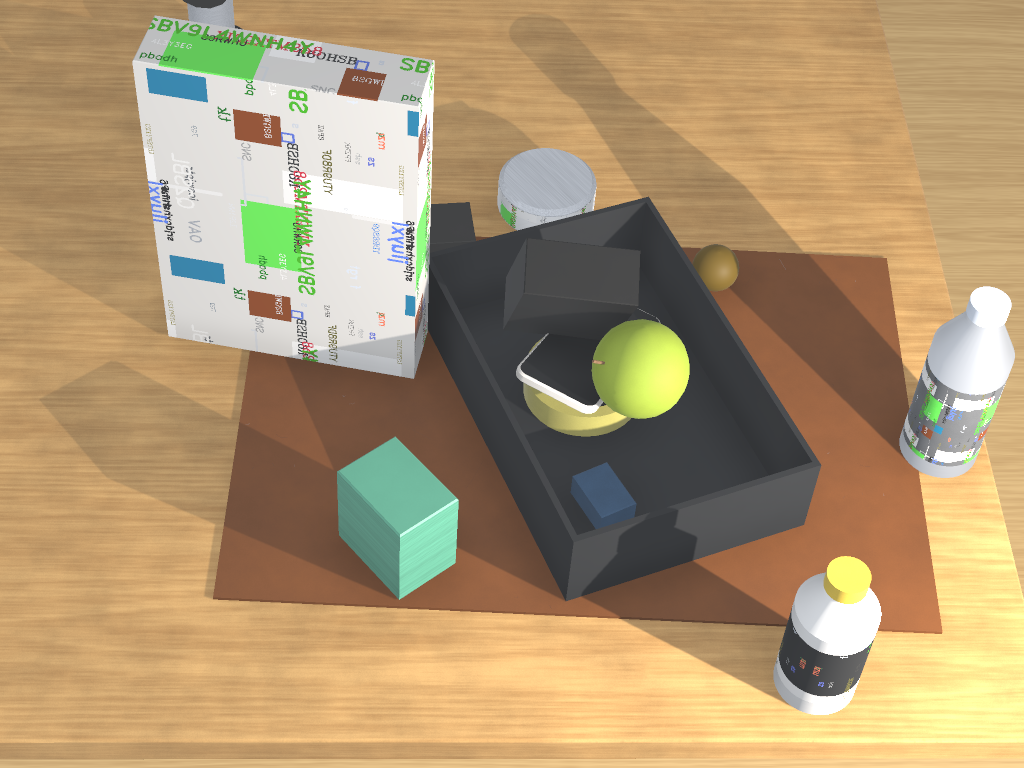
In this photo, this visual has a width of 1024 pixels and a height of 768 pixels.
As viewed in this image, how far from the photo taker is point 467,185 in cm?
166.4

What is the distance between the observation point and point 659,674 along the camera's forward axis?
134.8 cm

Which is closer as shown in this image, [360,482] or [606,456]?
[360,482]

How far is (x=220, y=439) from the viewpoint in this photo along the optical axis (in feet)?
4.807

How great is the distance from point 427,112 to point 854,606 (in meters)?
0.455

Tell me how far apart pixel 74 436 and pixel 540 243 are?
39.4 centimetres

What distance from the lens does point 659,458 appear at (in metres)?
1.468

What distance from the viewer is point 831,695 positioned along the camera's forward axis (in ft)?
4.307

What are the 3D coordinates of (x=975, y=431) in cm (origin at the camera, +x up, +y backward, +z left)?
(-3.6, -143.3, -35.5)

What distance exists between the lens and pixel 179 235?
1.433 meters

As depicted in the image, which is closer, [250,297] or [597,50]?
[250,297]

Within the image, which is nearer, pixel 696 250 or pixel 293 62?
pixel 293 62

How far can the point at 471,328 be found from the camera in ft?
5.073

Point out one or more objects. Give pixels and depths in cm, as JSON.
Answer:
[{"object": "bottle", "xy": [828, 638], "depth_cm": 126.2}, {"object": "box", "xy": [570, 288], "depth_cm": 140.1}]

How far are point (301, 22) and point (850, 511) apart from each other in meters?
0.732

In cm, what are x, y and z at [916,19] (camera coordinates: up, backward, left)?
(56.0, -287.9, -62.2)

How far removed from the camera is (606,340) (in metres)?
1.412

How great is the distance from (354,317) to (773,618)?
39.8 cm
